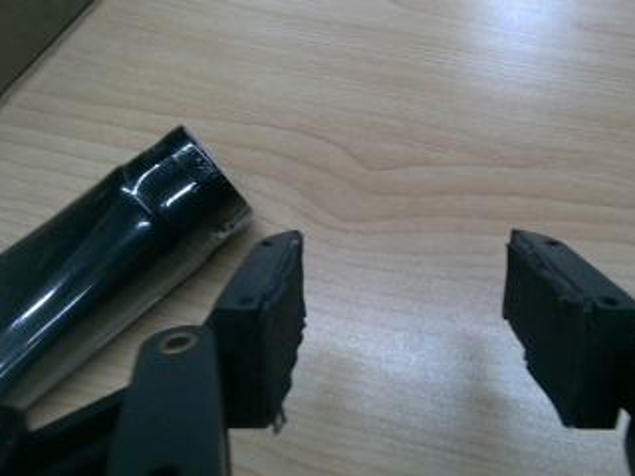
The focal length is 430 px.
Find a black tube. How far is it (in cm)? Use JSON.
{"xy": [52, 298], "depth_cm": 12.4}
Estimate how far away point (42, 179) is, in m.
0.178
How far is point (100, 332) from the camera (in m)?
0.131
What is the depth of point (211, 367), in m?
0.061
